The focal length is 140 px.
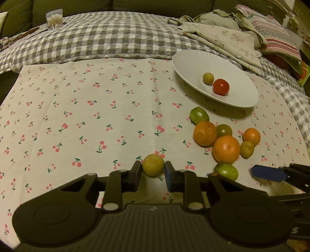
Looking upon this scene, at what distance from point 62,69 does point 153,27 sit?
289 millimetres

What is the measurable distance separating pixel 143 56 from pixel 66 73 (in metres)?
0.194

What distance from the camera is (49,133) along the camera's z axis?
0.188m

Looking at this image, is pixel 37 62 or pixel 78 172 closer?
pixel 78 172

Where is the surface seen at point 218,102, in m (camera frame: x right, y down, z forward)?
(0.137, -0.058, 0.277)

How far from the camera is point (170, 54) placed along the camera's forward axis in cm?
33.2

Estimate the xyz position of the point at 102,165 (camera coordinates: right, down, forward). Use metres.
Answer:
(-0.064, 0.045, 0.174)

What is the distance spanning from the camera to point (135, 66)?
1.018 ft

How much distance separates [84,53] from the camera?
299 millimetres

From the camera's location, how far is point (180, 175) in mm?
108

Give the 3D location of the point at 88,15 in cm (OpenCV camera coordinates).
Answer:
(-31.5, -56.5, 48.6)

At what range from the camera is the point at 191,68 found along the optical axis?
12.19 inches

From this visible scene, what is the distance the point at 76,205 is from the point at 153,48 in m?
0.365

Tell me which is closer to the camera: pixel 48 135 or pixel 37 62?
pixel 48 135

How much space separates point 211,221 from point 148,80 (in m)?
0.274

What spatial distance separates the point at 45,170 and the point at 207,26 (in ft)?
2.200

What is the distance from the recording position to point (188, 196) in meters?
0.070

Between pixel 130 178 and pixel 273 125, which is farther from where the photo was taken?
pixel 273 125

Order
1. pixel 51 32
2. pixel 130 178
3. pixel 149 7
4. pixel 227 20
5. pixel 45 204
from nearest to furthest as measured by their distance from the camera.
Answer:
pixel 45 204
pixel 130 178
pixel 51 32
pixel 227 20
pixel 149 7

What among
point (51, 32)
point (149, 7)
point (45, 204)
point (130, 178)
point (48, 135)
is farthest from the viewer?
point (149, 7)

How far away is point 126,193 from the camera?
0.511 feet

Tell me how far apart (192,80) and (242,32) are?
43.5 centimetres

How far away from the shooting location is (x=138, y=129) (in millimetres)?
212
